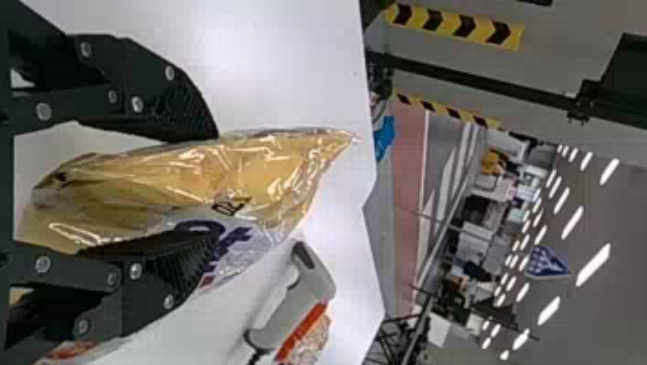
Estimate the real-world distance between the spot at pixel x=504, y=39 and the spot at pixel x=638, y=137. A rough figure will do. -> roughly 0.9 m
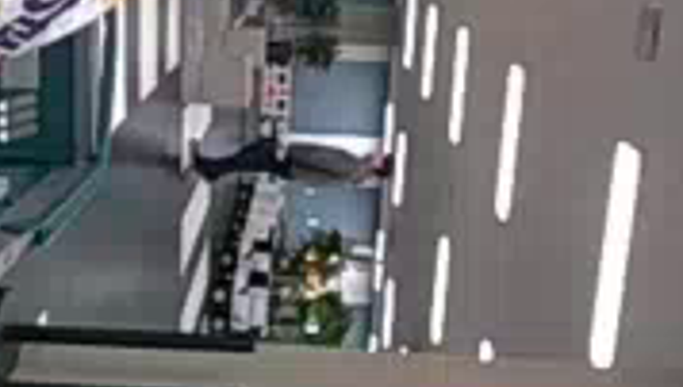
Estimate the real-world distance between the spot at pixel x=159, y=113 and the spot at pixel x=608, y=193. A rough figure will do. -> roughly 2.9 m
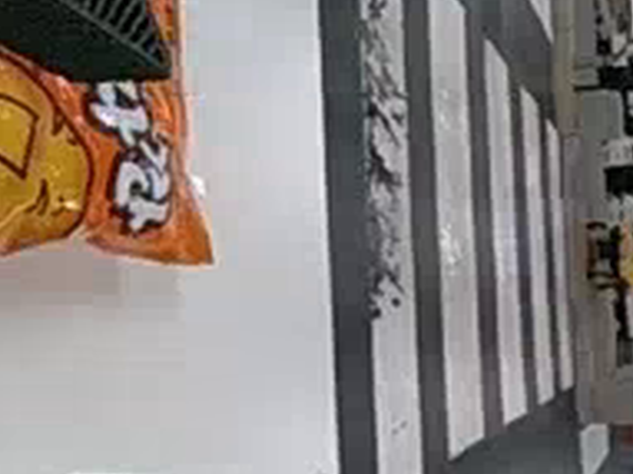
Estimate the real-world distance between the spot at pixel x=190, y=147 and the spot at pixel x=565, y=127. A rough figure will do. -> roughly 6.3 m
